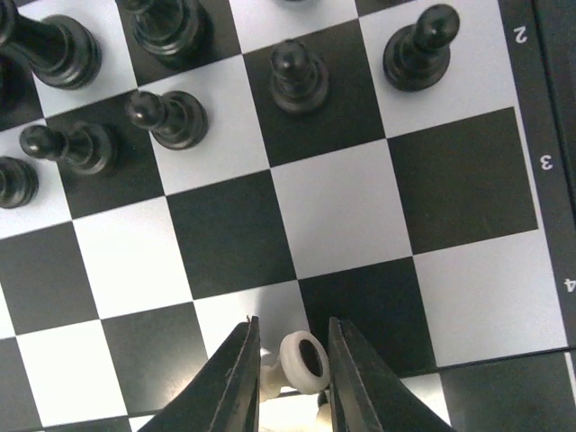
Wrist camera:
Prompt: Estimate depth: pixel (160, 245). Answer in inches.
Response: 4.0

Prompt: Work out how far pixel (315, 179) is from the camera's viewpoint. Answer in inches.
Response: 3.7

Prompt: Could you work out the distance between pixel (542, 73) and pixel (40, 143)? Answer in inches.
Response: 4.8

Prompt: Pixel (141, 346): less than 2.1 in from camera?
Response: no

